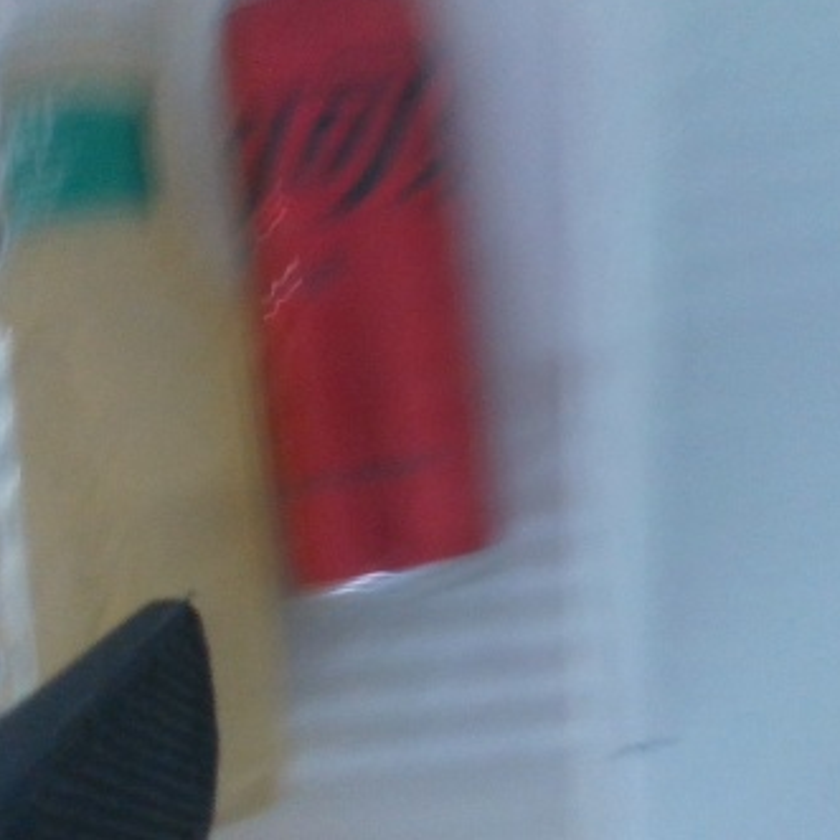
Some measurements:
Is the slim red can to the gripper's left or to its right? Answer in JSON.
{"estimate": "left"}

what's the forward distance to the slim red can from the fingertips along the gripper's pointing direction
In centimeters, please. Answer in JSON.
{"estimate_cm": 15.5}

